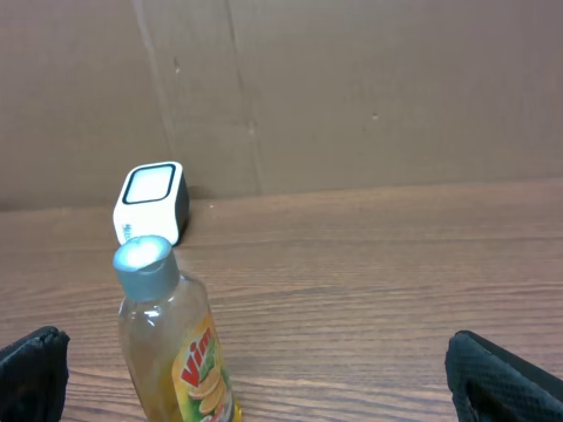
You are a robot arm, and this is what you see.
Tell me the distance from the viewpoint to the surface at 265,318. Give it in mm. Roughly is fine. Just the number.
379
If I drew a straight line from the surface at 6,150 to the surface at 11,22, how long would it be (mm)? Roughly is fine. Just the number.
247
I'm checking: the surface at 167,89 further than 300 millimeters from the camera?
Yep.
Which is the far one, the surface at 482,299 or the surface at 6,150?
surface at 6,150
